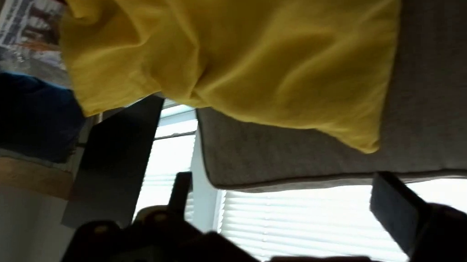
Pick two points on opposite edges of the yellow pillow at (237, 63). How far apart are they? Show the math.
Actual size ~ 34.7 cm
Edges: (64, 63), (393, 63)
Size in pixels = 393 - 64 = 329 px
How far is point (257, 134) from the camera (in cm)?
50.8
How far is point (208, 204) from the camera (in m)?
1.156
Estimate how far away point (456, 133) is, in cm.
30.5
